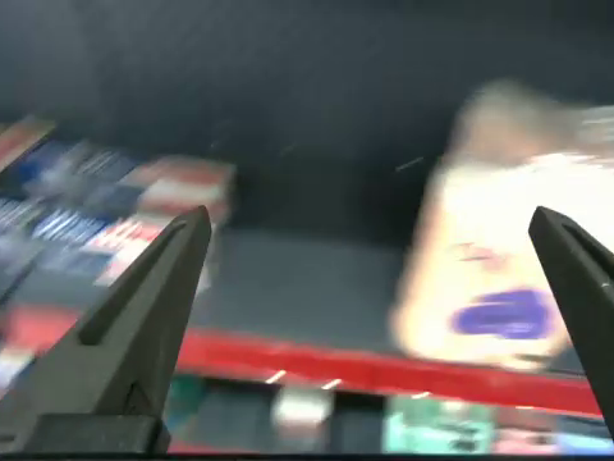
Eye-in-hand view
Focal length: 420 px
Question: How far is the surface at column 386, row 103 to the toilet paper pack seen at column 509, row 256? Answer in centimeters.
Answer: 32.3

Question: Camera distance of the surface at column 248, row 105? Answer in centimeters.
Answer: 57.7

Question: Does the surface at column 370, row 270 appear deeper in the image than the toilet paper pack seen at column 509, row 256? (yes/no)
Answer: Yes.

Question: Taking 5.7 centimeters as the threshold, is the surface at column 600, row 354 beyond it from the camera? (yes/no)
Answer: Yes.

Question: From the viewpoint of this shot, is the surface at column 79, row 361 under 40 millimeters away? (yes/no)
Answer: No.

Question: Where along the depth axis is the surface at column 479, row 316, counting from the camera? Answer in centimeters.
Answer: 32.4

